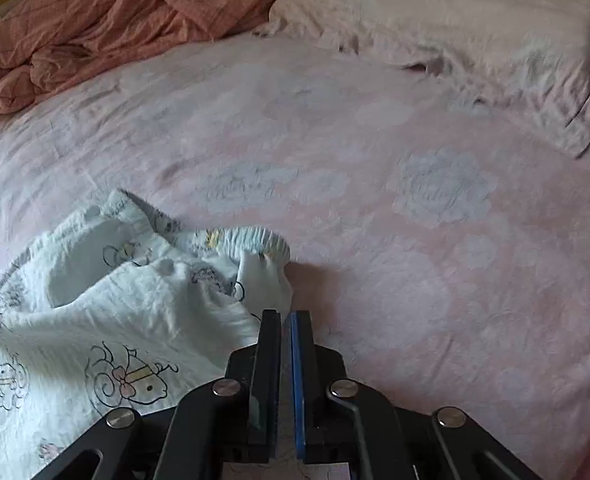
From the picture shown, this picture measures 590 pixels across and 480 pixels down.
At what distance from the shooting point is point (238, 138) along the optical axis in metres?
0.318

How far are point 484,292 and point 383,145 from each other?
15.4 cm

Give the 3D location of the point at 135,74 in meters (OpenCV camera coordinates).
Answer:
(-0.294, -0.304, 0.531)

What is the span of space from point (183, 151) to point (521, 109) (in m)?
0.350

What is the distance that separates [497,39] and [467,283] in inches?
12.55

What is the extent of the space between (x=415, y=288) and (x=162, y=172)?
0.791 ft

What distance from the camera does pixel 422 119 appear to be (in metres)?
0.294

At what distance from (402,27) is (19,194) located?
0.553 meters

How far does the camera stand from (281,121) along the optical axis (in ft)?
1.084

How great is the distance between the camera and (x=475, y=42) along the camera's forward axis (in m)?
0.317

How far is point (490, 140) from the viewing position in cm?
25.5

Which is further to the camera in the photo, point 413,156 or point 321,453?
point 413,156

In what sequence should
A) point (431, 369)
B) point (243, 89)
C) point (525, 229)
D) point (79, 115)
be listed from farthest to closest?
point (79, 115) → point (243, 89) → point (525, 229) → point (431, 369)

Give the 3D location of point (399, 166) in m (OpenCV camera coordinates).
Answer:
(0.079, -0.055, 0.249)

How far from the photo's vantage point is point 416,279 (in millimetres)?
179

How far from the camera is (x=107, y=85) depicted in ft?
1.714

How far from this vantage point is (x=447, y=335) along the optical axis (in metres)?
0.153

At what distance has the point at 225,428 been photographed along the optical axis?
0.066m

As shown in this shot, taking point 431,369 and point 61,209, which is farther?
point 61,209

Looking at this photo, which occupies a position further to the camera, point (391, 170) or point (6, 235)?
point (6, 235)

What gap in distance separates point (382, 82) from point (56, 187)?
40.2 cm

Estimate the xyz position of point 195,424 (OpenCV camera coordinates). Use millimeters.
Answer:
(-20, 38, 61)

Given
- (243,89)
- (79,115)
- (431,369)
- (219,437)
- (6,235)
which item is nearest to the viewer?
(219,437)
